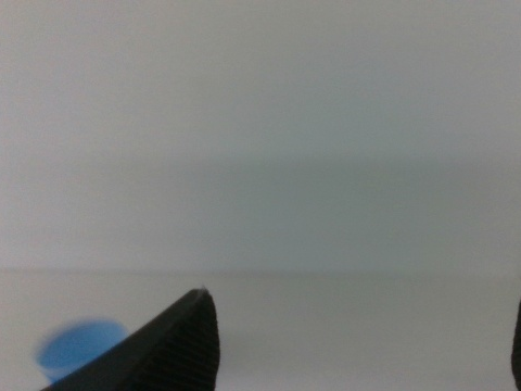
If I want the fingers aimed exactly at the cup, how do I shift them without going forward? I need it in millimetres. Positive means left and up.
+250, -219
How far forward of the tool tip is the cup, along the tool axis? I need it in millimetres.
282
